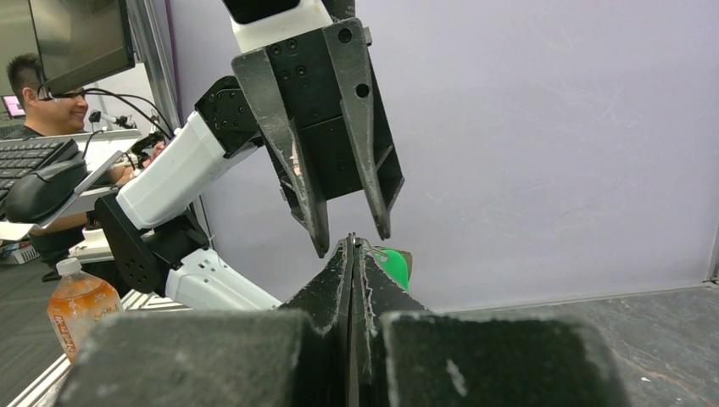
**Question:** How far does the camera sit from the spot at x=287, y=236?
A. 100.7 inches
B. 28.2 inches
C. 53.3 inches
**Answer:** B

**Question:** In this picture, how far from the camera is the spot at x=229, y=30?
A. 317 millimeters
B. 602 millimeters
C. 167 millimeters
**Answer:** B

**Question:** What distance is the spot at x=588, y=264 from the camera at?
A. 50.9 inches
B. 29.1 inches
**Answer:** B

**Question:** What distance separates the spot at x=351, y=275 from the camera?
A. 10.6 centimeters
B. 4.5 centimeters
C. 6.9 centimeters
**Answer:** A

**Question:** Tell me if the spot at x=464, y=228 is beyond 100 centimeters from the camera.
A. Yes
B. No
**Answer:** B

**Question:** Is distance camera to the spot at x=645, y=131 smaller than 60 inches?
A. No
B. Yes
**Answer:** B

